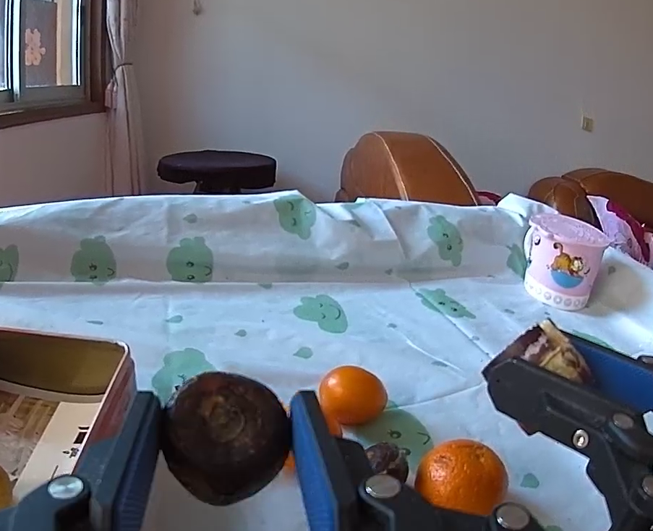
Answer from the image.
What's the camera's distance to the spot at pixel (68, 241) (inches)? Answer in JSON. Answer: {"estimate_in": 14}
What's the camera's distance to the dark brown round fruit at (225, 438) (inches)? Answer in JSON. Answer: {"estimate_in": 4}
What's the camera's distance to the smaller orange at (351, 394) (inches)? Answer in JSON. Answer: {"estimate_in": 9}
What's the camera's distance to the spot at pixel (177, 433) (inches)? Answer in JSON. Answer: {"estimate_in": 4}
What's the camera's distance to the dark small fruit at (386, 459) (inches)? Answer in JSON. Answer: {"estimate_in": 7}
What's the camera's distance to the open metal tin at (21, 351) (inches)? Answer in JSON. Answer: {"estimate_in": 8}
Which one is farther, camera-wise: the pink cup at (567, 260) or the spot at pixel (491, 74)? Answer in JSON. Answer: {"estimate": "spot at pixel (491, 74)"}
